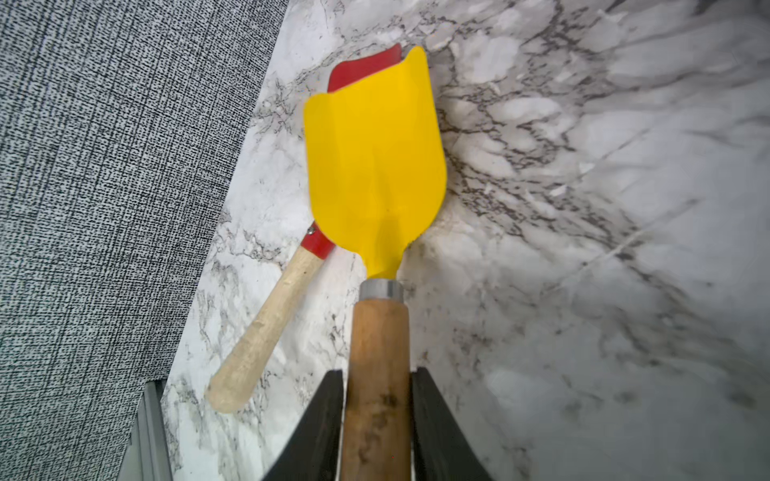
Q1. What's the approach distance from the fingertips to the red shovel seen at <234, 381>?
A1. Around 0.031 meters

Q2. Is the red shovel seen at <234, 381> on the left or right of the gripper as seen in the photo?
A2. Left

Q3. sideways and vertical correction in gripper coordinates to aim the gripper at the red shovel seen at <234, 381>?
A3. 0.075 meters left, 0.041 meters down

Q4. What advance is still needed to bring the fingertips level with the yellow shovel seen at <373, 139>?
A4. Around 0.063 meters

